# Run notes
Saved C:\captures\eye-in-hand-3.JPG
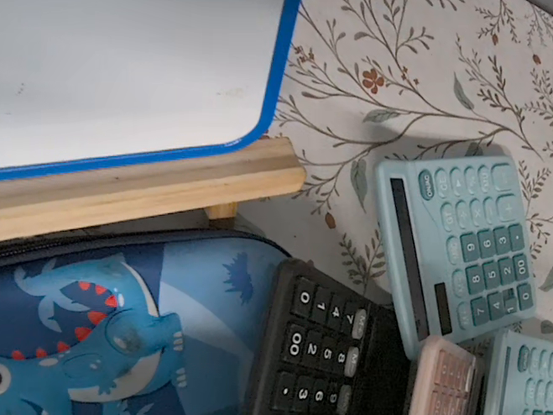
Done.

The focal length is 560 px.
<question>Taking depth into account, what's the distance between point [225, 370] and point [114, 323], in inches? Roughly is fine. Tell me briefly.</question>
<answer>Close to 2 inches.</answer>
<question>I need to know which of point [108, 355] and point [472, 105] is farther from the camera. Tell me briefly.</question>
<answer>Point [472, 105] is the farther one.</answer>
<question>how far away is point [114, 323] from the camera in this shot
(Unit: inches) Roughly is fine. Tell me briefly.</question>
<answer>Close to 11 inches.</answer>
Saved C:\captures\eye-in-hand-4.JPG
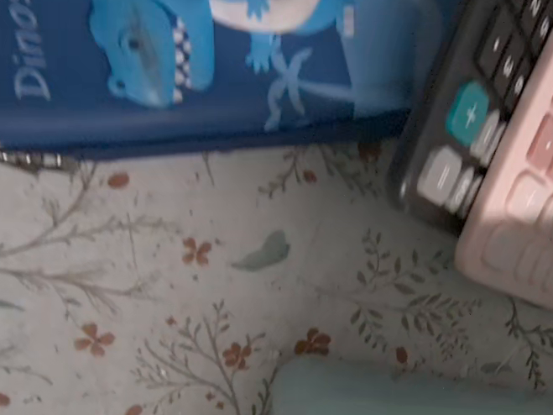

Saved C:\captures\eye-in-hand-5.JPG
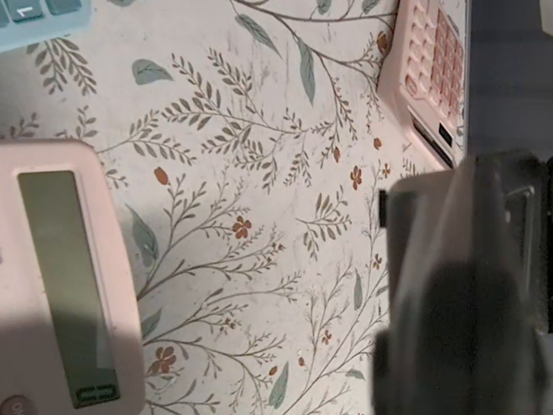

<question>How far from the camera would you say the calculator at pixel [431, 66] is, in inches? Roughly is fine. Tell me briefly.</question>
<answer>Its depth is about 20 inches.</answer>
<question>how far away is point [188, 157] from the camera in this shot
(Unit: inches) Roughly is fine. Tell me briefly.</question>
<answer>Close to 14 inches.</answer>
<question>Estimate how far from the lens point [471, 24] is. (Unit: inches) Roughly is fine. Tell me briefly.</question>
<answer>It's roughly 27 inches from the lens.</answer>
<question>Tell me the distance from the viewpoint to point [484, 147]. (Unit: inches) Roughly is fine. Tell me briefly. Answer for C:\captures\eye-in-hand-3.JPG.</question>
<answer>Approximately 17 inches.</answer>
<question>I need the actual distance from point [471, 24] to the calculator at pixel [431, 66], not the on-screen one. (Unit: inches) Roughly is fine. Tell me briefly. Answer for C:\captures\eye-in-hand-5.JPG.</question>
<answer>Estimated: 8 inches.</answer>
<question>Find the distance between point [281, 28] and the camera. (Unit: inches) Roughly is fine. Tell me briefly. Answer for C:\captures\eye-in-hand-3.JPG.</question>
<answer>Approximately 9 inches.</answer>
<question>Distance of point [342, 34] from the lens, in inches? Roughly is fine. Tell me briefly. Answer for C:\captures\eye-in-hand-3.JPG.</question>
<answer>Around 16 inches.</answer>
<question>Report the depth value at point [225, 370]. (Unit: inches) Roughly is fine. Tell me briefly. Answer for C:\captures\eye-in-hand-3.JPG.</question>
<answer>Its depth is about 12 inches.</answer>
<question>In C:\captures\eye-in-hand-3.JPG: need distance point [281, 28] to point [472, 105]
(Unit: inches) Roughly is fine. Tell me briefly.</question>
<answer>The distance is about 10 inches.</answer>
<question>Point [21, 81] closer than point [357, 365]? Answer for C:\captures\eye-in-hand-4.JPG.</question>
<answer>Yes</answer>
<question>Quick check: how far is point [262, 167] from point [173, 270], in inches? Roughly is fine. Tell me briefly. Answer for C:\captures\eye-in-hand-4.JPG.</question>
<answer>~2 inches</answer>
